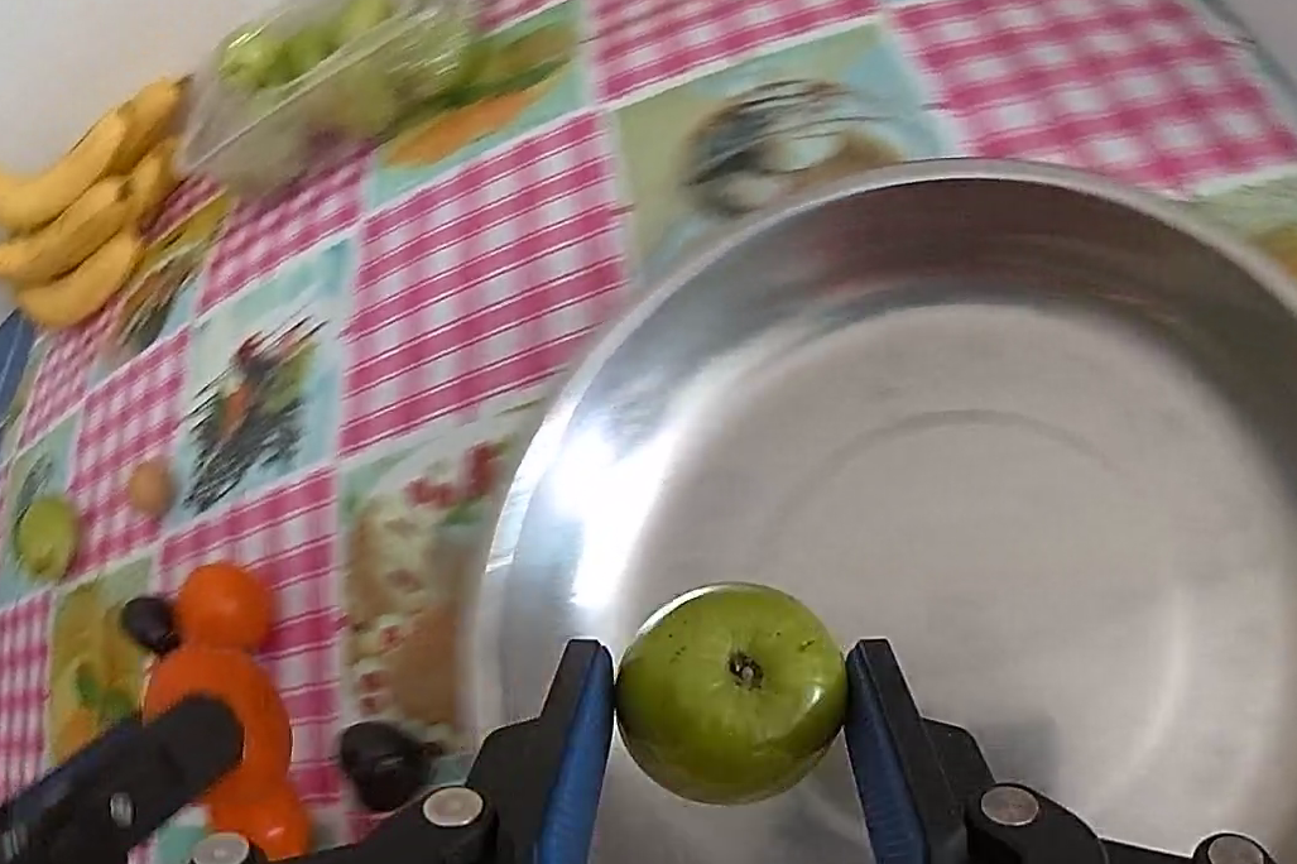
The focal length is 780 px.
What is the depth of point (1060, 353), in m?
0.191
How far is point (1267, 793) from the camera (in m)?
0.132
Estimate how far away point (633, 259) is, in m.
0.252
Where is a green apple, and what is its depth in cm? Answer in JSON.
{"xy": [734, 686], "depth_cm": 10.3}
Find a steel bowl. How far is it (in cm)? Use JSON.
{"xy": [1036, 435], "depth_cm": 18.7}
